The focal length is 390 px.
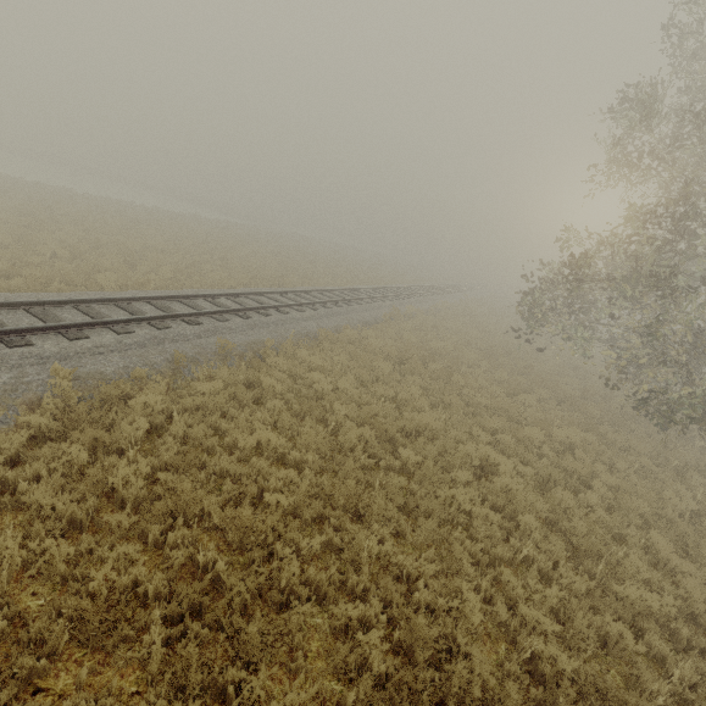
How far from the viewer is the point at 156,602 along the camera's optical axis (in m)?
4.18

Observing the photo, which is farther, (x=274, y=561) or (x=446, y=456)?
(x=446, y=456)

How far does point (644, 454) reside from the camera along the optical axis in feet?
43.6

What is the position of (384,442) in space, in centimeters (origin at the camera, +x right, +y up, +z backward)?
(75, -213, -939)

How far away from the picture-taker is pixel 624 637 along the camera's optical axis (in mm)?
5600

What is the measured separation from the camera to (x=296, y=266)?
2762 cm

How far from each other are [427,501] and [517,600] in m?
2.00

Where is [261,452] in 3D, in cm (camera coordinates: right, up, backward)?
(-180, -195, -761)

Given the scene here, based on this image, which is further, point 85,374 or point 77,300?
point 77,300

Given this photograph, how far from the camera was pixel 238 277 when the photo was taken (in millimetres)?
19444

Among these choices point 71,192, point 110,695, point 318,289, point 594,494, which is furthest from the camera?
point 71,192

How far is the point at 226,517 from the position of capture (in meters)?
5.65

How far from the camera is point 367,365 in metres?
13.2

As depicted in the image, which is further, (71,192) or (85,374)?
(71,192)

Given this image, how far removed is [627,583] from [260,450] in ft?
22.4

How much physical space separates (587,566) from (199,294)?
42.5 feet

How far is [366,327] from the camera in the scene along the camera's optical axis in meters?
17.6

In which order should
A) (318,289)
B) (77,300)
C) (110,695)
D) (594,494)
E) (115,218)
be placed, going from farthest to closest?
(115,218)
(318,289)
(77,300)
(594,494)
(110,695)

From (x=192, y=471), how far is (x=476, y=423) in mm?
7950

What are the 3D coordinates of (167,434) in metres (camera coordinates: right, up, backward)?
(-3.39, -1.49, -7.05)

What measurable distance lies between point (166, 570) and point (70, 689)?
4.32 ft

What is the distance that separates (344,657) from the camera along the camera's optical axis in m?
4.68
